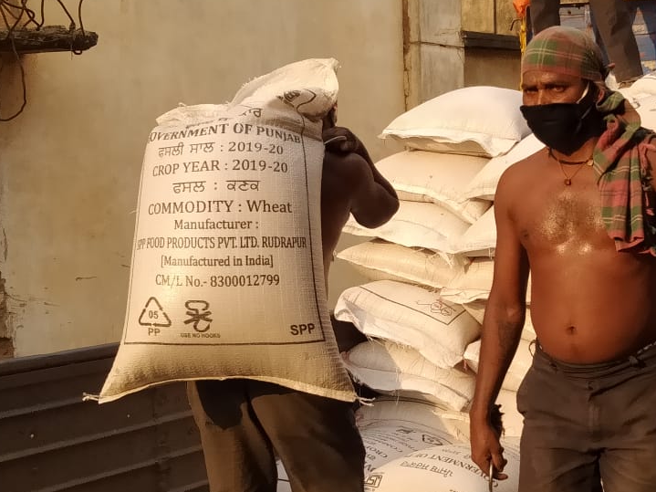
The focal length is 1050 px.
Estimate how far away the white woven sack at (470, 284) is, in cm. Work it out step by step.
Endpoints: (447, 300), (493, 259)
True span ≈ 25.1 cm
Apparent span = √((493 − 447)² + (300 − 259)²) = 62 px
Depth = focal length × true span / apparent span = 1050 × 25.1 / 62 = 425.1 cm
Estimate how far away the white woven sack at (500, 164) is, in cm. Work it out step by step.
Endpoints: (534, 134), (471, 198)
True span ≈ 37.1 cm
Apparent span = √((534 − 471)² + (198 − 134)²) = 90 px
Depth = focal length × true span / apparent span = 1050 × 37.1 / 90 = 432.8 cm
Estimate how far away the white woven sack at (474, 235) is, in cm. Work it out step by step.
Endpoints: (489, 207), (489, 256)
True span ≈ 19.6 cm
Apparent span = 256 − 207 = 49 px
Depth = focal length × true span / apparent span = 1050 × 19.6 / 49 = 420.0 cm
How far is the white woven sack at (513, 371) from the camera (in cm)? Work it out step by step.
Endpoints: (463, 360), (532, 360)
True span ≈ 27.6 cm
Apparent span = 532 − 463 = 69 px
Depth = focal length × true span / apparent span = 1050 × 27.6 / 69 = 420.0 cm
